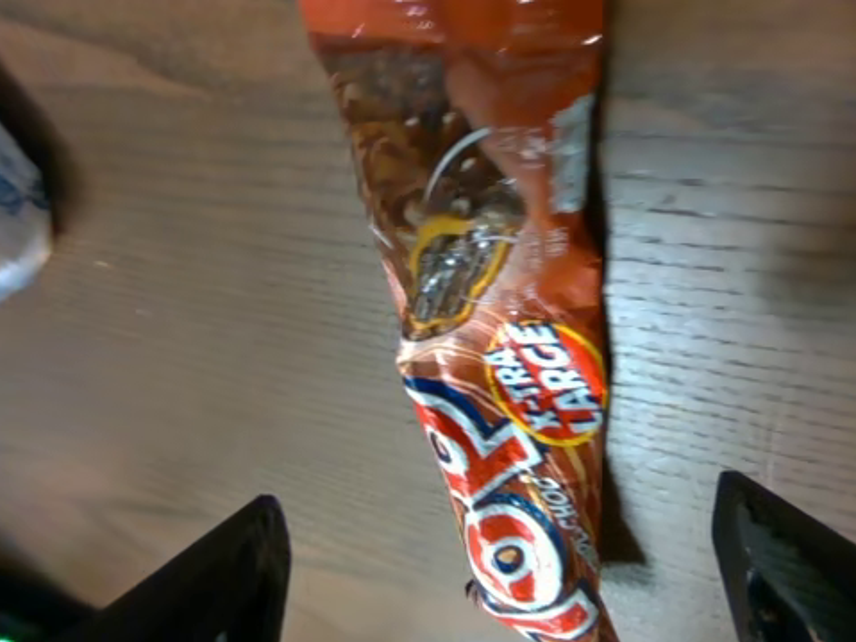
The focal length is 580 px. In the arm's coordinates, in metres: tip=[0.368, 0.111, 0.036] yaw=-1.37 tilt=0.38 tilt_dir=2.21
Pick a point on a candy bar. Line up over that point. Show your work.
Candy bar: at (488, 360)
Spot straight below the gripper: (533, 412)
Gap right in the image ~ -0.010 m
Gap up in the image ~ 0.013 m
Image right, in the arm's axes = (cos(yaw), sin(yaw)) = (cos(-1.37), sin(-1.37)) = (0.199, -0.980)
Image up, in the arm's axes = (-sin(yaw), cos(yaw)) = (0.980, 0.199)
Move = gap right * image right + gap up * image up = -0.010 * (0.199, -0.980) + 0.013 * (0.980, 0.199) = (0.011, 0.012) m
New position = tip + move = (0.368, 0.111) + (0.011, 0.012) = (0.379, 0.123) m
Distance to move = sqrt(0.011**2 + 0.012**2) = 0.016 m
Lined up before the move (within 0.02 m)? 0.016 < 0.02, so yes
